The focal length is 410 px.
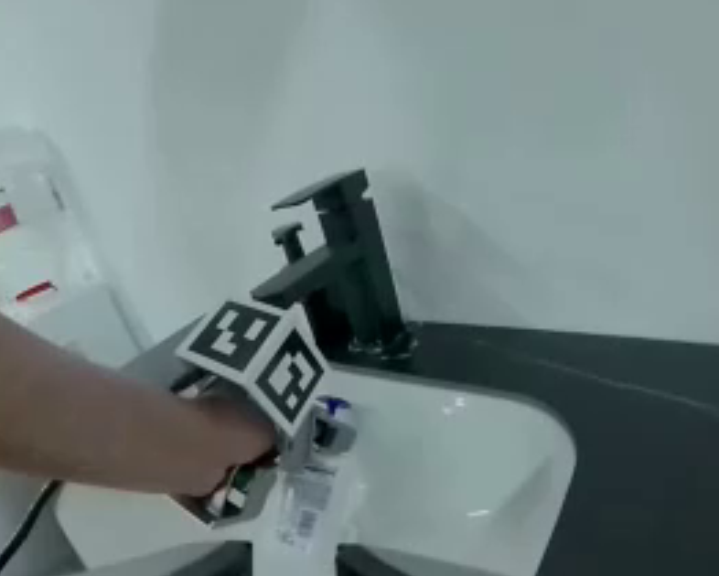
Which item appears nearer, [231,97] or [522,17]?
[522,17]

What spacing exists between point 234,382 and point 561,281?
0.295m

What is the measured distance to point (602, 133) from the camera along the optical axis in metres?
0.302

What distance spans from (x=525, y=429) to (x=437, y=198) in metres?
0.224

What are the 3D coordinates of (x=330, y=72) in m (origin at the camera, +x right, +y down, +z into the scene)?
(-0.025, -0.221, 0.405)

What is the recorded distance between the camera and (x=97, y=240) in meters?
0.877

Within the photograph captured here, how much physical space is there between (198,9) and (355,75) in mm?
239

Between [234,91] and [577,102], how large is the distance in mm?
378

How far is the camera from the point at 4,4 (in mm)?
682

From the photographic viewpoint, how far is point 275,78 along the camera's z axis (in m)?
0.440

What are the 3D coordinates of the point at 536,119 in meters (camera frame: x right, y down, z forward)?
(0.146, -0.138, 0.326)

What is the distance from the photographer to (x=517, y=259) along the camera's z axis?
1.258 feet

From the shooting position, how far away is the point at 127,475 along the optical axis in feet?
0.700

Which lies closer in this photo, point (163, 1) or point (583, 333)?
point (583, 333)

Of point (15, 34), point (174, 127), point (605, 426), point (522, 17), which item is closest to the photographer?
point (605, 426)

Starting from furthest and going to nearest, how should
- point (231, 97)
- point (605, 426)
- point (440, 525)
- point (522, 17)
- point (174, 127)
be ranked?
point (174, 127) → point (231, 97) → point (440, 525) → point (522, 17) → point (605, 426)

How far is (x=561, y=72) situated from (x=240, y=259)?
1.550 ft

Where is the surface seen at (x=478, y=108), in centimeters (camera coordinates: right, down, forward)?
(10.4, -15.5, 34.8)

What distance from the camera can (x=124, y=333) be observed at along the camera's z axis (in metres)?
0.970

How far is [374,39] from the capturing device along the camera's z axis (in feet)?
1.202

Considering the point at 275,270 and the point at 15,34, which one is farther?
the point at 15,34

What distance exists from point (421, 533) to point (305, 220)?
1.218 ft

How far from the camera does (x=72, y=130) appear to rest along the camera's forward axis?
73.2 cm
